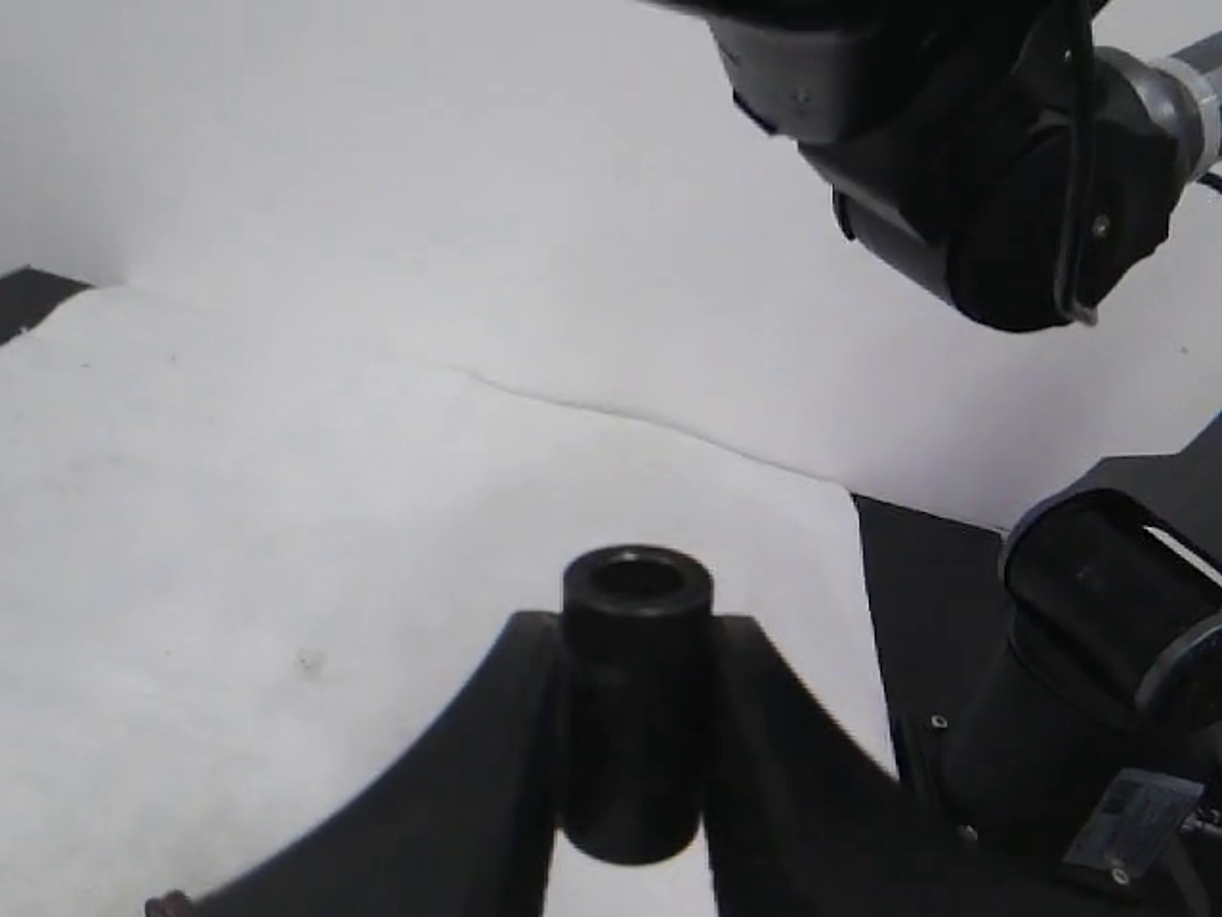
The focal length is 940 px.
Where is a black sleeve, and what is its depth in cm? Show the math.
Location: (636, 717)
Opposite edges: (635, 545), (641, 864)
Span in the image = sqrt((641 - 635)^2 + (864 - 545)^2) = 319 px
Physical span ≈ 3.6 cm
Depth = focal length * physical span / span in the image = 940 * 3.6 / 319 = 10.6 cm
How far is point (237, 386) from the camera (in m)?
0.654
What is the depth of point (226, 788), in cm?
37.9
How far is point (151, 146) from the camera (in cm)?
66.6
